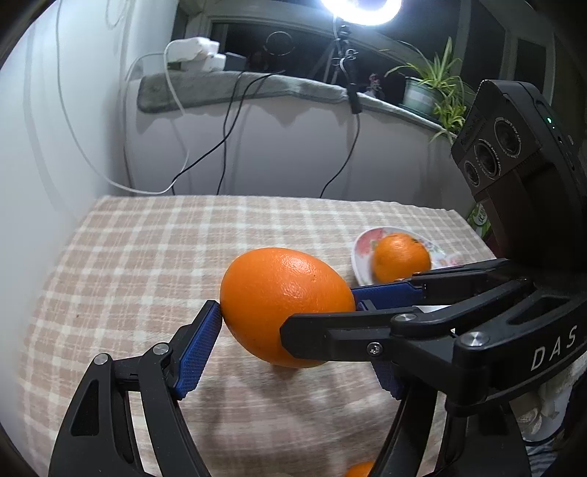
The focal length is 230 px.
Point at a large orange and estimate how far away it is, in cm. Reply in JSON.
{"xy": [268, 285], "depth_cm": 9.8}
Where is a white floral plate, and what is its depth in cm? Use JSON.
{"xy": [363, 247], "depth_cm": 26.1}
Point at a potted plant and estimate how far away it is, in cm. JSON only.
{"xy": [435, 85], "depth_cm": 39.5}
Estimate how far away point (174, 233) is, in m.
0.259
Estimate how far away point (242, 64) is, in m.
0.356
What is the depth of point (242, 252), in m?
0.256
